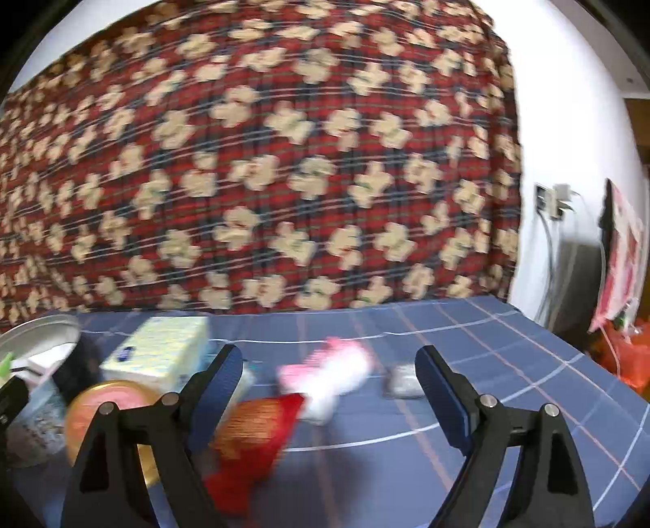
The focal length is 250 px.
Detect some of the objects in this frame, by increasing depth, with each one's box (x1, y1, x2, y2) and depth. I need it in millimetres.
1. red cloth pouch: [204, 394, 304, 516], 143 mm
2. yellow and white box: [101, 316, 210, 394], 206 mm
3. pink and white toy: [277, 338, 373, 425], 227 mm
4. small clear plastic object: [386, 363, 425, 399], 235 mm

